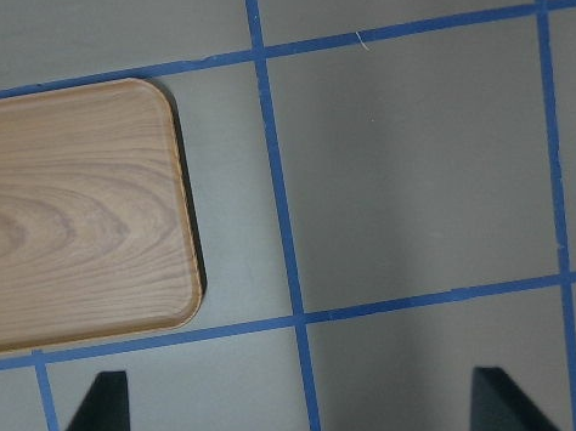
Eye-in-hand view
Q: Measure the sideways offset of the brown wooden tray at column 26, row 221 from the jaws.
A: 21.6 centimeters to the left
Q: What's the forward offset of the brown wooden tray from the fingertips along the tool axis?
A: 33.9 centimeters
